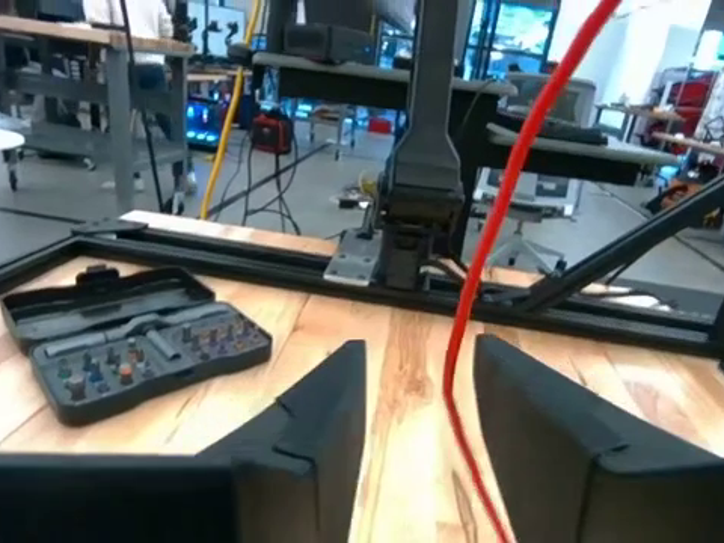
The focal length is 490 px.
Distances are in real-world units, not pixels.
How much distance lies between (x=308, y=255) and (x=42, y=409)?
324 millimetres

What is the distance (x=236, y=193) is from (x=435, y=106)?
315.9 centimetres

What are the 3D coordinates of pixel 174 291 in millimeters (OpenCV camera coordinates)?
(-189, 21, 499)

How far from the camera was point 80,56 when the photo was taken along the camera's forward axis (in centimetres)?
303.1

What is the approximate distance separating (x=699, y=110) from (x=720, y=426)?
16.843 feet

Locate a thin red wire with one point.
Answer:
[474, 287]

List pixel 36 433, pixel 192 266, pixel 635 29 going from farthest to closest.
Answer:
pixel 635 29 > pixel 192 266 > pixel 36 433

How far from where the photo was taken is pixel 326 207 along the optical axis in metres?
3.51

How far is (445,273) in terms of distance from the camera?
0.57 metres

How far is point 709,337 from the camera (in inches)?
20.28

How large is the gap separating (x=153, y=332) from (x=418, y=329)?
247 mm

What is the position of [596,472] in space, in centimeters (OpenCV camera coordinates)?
(2.8, 2.4, 5.7)

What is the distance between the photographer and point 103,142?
9.543ft

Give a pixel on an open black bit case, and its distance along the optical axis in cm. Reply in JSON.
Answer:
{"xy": [134, 340], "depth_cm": 38.4}

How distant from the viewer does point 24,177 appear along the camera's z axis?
3.46 m

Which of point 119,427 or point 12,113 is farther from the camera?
point 12,113

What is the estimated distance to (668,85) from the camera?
446.6cm

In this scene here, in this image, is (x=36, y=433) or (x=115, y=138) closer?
(x=36, y=433)

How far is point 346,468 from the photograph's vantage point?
0.07m
